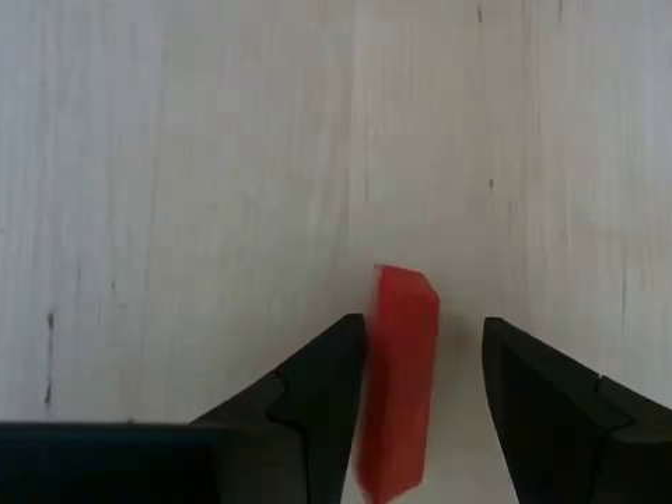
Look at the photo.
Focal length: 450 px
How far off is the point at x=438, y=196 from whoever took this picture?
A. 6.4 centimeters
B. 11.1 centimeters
B
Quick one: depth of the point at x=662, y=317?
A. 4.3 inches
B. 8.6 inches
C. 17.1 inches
A
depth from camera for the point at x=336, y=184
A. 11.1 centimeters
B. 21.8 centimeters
A
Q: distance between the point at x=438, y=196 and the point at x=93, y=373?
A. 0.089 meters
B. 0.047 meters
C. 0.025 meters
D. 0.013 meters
A
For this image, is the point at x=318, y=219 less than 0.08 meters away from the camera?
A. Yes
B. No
B
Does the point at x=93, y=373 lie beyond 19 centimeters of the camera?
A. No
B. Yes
A
